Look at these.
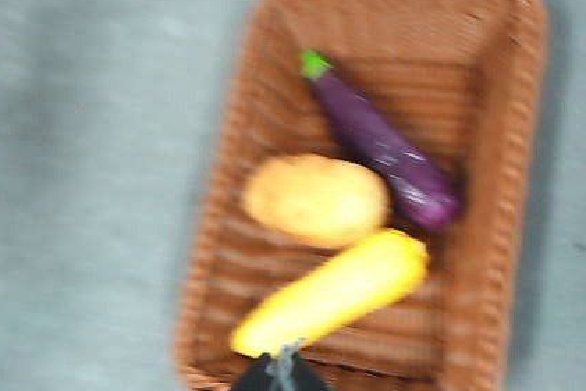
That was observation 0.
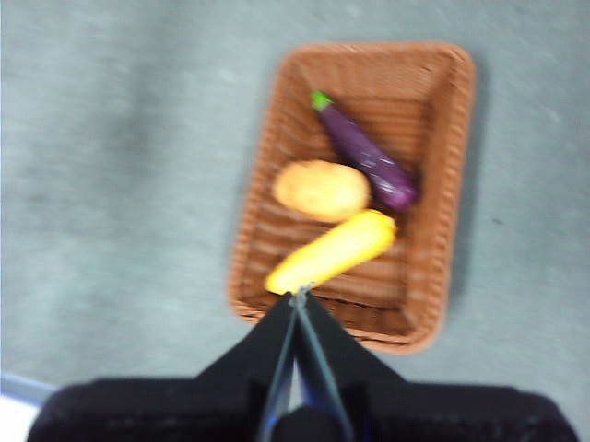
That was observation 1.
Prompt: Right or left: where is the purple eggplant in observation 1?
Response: Right.

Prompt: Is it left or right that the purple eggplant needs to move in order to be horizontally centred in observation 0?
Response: Left.

